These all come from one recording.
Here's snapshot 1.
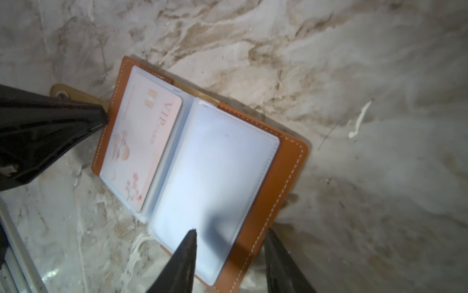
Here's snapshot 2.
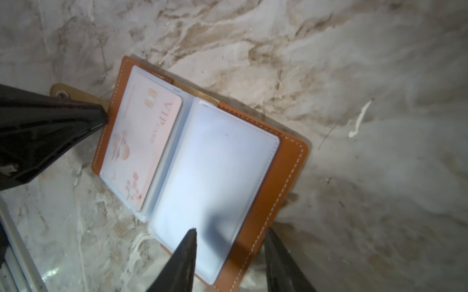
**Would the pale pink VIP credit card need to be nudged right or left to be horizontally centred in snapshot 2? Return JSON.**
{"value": "right"}

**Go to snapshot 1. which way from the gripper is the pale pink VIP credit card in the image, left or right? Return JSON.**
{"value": "left"}

